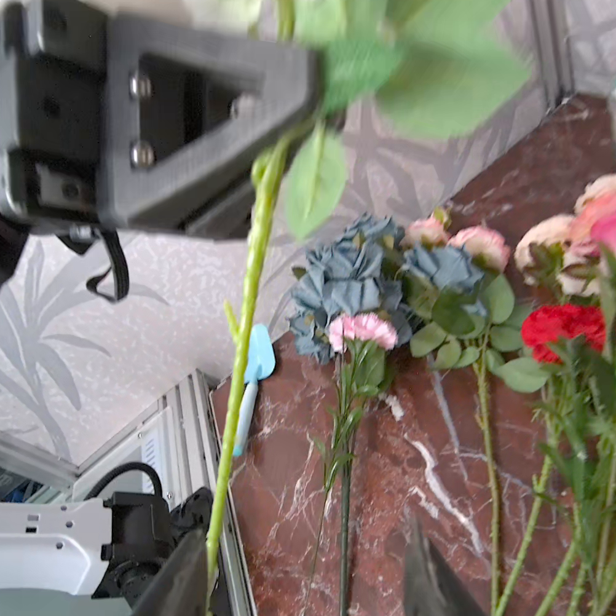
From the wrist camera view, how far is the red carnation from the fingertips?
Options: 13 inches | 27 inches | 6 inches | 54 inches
13 inches
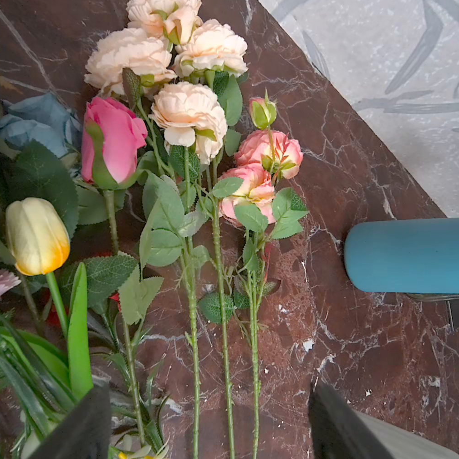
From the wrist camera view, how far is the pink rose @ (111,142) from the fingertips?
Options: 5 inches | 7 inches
7 inches
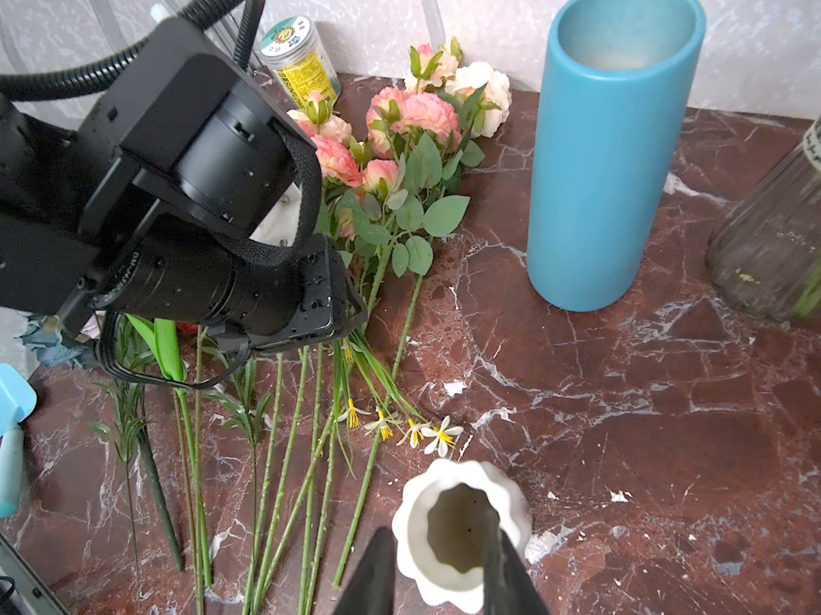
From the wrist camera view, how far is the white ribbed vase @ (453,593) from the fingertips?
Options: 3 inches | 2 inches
3 inches
